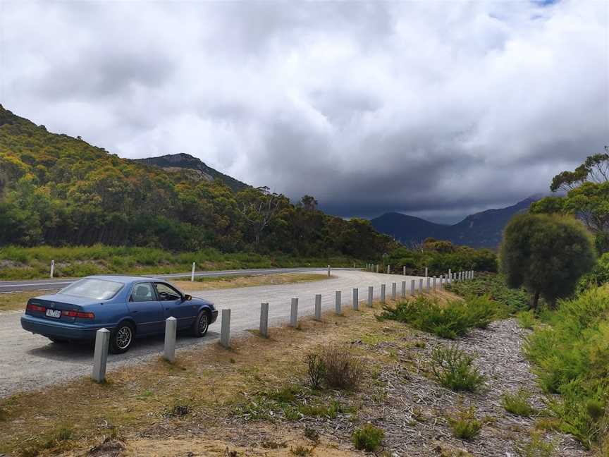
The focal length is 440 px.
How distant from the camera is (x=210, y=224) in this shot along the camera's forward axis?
179ft

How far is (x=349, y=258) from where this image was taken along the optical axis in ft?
242

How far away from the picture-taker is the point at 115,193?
135 feet

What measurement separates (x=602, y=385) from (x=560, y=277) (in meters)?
20.1

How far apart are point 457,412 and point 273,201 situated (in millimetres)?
65164

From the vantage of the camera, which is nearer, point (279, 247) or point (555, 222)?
point (555, 222)

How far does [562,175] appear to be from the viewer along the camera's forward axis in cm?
5691

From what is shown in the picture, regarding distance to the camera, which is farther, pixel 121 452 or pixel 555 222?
pixel 555 222

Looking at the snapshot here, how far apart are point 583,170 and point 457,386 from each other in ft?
187

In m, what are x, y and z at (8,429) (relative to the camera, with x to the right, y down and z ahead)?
(-3.36, 2.28, 4.96)

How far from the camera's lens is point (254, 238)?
62969 mm

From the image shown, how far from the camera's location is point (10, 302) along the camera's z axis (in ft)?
47.6

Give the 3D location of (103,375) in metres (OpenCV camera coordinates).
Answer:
(-3.11, 2.27, 6.76)

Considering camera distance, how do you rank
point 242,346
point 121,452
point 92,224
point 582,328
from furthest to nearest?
point 92,224 > point 582,328 > point 242,346 > point 121,452

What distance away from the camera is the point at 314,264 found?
202ft

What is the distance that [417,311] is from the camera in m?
16.3

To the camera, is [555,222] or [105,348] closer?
[105,348]

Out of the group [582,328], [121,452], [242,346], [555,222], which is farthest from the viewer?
[555,222]

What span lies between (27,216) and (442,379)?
3243 centimetres

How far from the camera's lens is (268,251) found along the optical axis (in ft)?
205

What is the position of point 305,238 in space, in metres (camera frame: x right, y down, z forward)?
(0.18, 1.72, 73.38)

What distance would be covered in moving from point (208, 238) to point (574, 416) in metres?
46.5

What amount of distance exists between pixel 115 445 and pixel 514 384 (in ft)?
29.8
